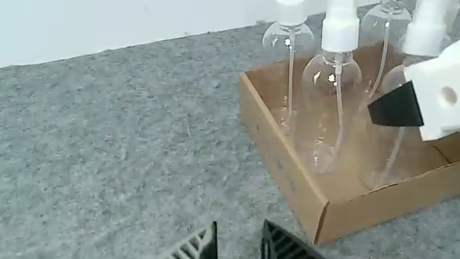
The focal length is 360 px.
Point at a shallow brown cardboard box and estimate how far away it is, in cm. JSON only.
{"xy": [333, 206], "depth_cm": 22.5}
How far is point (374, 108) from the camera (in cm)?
22.6
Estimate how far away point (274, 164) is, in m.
0.288
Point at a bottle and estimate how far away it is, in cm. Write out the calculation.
Pixel: (332, 75)
Edges: (303, 72), (361, 79)
Span in pixels = sqrt((361 - 303)^2 + (79 - 72)^2) = 58 px
Actual span: about 4.0 cm
Distance = focal length * actual span / span in pixels = 360 * 4.0 / 58 = 24.8 cm
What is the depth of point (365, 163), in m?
0.310
